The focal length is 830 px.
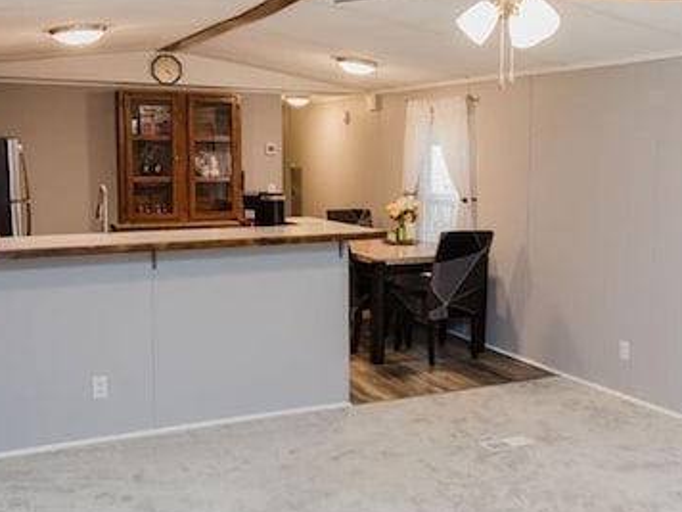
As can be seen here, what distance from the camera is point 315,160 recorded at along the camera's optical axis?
942 cm

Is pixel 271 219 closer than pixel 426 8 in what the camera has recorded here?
No

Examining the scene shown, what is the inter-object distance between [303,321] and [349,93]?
148 inches

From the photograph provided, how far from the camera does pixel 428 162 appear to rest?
22.8ft

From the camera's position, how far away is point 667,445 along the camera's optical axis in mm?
4112

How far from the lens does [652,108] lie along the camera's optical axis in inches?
182

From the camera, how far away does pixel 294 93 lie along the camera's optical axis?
7730mm

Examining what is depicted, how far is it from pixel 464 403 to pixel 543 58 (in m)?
2.23

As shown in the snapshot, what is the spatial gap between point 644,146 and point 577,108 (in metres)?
0.66

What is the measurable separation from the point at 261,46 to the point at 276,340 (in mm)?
2495

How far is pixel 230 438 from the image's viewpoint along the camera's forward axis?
14.4 ft

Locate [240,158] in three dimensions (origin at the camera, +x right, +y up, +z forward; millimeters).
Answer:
(-887, 873, 7436)

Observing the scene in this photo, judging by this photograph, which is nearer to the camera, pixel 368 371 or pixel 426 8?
pixel 426 8

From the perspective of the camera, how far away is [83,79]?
6.73 meters

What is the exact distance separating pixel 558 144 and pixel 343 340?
197cm

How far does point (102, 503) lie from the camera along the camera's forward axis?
3589mm

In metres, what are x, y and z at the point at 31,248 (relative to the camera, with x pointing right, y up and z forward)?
(-1.46, 0.04, 4.04)

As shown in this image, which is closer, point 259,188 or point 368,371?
point 368,371

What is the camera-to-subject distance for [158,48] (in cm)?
668

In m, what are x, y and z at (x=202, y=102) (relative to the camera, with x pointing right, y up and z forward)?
(-1.19, 1.32, 7.22)

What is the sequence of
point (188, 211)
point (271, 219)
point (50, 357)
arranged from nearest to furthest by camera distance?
1. point (50, 357)
2. point (271, 219)
3. point (188, 211)

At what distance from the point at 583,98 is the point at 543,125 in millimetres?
442

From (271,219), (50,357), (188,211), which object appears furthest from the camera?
(188,211)
